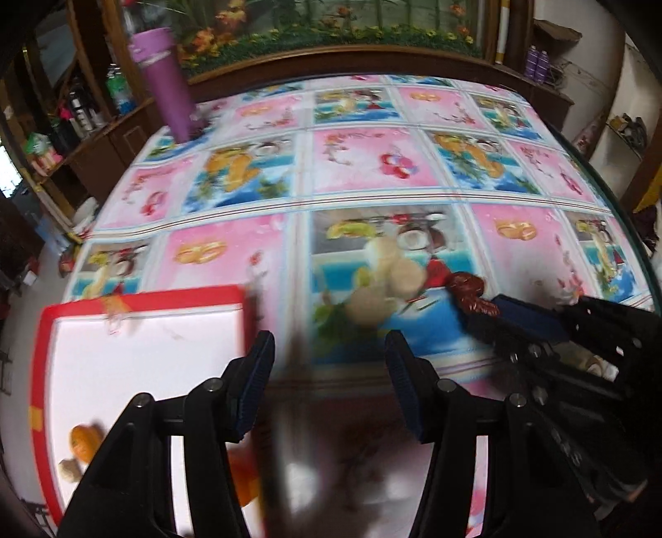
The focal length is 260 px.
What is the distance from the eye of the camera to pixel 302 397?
0.447 ft

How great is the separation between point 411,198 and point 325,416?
18.5cm

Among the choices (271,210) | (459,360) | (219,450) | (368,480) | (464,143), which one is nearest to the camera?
(219,450)

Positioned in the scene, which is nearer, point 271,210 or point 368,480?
point 368,480

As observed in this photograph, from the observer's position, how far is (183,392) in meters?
0.134

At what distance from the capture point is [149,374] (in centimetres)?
13.9

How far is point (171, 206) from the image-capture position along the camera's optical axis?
0.241 meters

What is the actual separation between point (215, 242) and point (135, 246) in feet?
0.370

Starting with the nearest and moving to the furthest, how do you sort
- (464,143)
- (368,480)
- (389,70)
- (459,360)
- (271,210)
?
(368,480) < (459,360) < (271,210) < (464,143) < (389,70)

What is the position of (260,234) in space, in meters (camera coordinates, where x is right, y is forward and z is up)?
(-0.055, 0.203, 0.032)

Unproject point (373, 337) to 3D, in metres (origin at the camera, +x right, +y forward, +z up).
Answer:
(0.028, 0.152, -0.040)

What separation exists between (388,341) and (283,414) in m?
0.077

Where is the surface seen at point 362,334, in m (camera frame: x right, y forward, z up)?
(0.022, 0.154, -0.038)

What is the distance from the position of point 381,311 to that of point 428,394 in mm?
70

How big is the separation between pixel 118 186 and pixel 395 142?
0.401 m

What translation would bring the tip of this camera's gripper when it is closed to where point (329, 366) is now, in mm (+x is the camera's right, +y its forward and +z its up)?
(1, 15, -21)

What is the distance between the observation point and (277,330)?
0.160 metres

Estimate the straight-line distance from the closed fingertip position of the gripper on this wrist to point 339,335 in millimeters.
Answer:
26

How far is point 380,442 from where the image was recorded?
0.387 ft

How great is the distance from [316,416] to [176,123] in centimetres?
43.6

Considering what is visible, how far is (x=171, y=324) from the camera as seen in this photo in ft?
0.527

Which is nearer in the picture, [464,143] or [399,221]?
[399,221]

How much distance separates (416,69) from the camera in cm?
82.7

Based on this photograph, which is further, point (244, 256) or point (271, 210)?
point (271, 210)

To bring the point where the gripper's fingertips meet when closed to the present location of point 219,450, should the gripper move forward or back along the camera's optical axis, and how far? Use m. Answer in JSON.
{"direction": "back", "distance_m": 0.082}

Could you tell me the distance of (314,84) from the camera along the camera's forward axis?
1.227 feet

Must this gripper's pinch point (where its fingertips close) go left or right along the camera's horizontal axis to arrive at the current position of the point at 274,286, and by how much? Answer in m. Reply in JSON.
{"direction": "left", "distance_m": 0.037}
